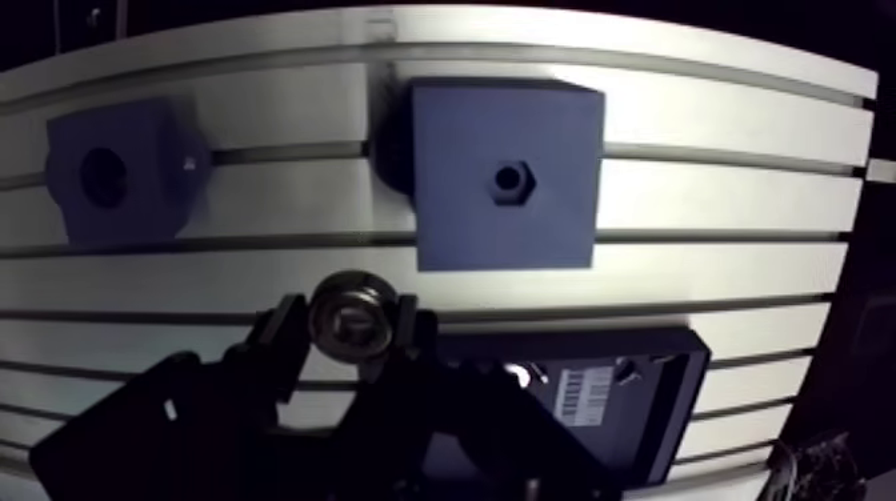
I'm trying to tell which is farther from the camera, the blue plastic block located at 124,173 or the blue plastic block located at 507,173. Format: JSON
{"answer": "blue plastic block located at 124,173"}
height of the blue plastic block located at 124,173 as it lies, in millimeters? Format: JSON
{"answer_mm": 25}
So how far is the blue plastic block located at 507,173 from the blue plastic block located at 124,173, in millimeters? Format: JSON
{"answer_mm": 216}
